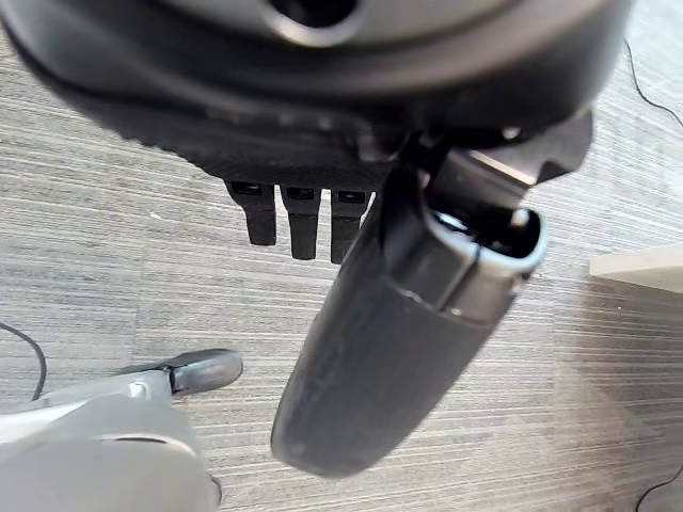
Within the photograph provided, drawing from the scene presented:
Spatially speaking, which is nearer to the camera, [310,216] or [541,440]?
[310,216]

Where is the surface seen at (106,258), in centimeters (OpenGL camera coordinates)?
(-42.2, 1.7, -55.6)

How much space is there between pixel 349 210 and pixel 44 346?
0.648 meters

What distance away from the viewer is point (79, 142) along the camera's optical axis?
0.561 meters

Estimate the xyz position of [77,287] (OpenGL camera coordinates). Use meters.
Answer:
(-0.458, -0.031, -0.539)

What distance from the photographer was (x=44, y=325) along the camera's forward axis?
1.714 feet

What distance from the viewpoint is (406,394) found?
6.3cm

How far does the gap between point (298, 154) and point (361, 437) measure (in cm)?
6.0

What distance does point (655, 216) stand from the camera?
101.2 centimetres

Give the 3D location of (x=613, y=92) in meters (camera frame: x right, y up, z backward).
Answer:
(0.826, 0.562, -1.021)

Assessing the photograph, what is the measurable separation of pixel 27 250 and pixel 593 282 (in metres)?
1.245

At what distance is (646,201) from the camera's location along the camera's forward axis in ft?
3.294

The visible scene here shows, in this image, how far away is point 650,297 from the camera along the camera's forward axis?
954 millimetres

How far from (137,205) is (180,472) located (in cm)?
51.2

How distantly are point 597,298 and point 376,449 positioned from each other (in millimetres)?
1050

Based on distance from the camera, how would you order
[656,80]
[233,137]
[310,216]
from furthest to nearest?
[656,80] → [310,216] → [233,137]

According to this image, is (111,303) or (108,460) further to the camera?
(111,303)

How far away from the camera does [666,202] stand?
3.410ft

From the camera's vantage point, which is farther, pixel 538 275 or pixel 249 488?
pixel 538 275

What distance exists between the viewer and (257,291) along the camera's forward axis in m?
0.621

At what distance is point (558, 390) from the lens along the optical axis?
0.815 meters

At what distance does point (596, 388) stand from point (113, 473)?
104.1cm

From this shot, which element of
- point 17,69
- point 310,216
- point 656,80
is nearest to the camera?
point 310,216
